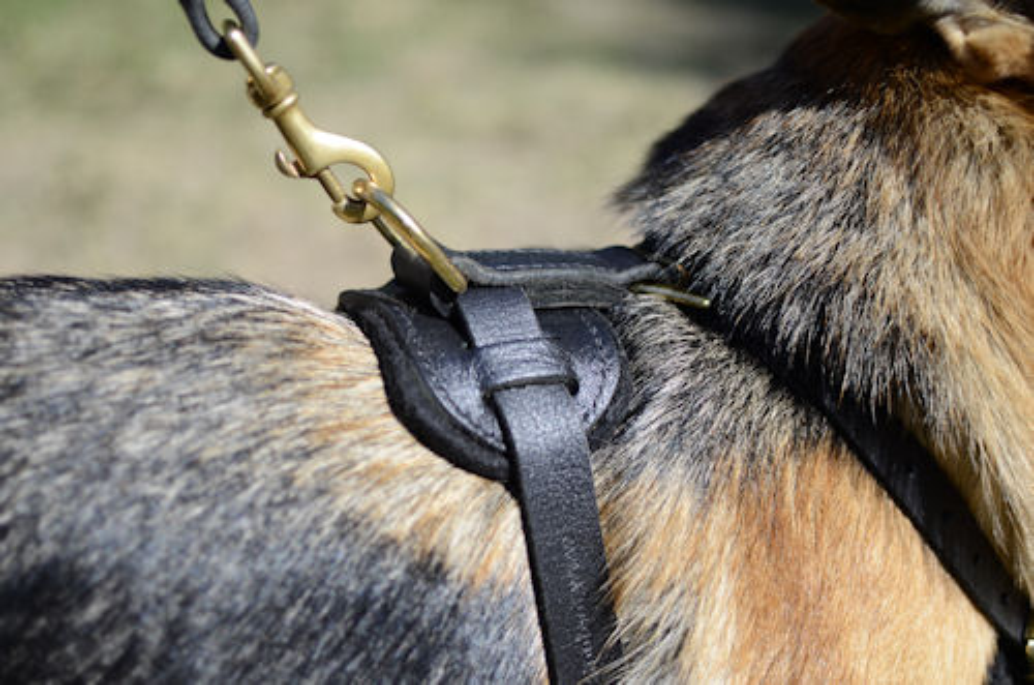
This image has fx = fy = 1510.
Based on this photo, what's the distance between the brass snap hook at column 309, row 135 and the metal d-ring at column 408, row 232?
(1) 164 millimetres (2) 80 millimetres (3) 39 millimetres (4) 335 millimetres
3

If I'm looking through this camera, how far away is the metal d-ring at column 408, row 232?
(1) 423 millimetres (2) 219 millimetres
1

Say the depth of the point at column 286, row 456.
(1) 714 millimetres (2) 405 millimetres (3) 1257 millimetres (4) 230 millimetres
2

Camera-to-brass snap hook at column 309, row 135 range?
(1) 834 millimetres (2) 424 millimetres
2

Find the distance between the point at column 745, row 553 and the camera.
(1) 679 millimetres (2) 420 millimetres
2

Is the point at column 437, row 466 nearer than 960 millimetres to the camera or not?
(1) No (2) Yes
2

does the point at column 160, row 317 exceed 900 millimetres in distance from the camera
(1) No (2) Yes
1

